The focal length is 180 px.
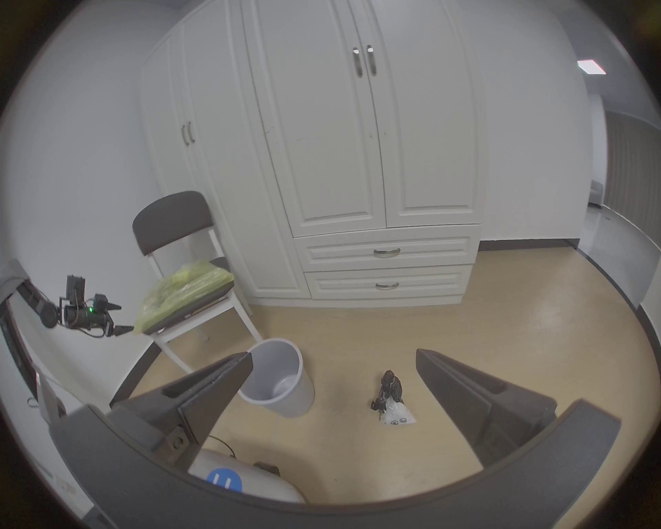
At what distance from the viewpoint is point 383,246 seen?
2.331 ft

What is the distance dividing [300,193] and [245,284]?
67.1 centimetres

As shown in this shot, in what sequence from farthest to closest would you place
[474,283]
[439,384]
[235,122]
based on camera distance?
1. [474,283]
2. [235,122]
3. [439,384]

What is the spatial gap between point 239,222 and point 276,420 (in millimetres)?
858

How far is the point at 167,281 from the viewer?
0.583 metres

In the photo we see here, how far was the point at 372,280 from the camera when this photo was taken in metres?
0.821

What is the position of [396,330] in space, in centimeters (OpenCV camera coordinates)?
(30.8, 30.7, 77.9)

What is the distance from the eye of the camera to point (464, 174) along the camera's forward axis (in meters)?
0.497

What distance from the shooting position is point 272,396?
596 millimetres

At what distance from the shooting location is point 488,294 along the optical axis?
2.623ft

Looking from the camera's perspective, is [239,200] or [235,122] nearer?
[235,122]

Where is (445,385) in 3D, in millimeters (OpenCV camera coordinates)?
(52, 54, 63)

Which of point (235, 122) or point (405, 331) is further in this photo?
point (405, 331)

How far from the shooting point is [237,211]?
2.489 feet

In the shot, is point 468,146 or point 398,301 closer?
point 468,146

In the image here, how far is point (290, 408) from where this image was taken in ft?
1.496

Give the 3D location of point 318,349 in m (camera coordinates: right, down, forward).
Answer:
(-0.052, 0.387, 0.778)

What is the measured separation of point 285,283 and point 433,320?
0.778 m

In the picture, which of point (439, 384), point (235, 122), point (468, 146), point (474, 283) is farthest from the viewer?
point (474, 283)

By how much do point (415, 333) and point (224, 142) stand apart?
117.7 centimetres

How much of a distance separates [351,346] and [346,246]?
0.444 m

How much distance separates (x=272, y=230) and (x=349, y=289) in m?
0.459

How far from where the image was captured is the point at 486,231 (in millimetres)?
1073
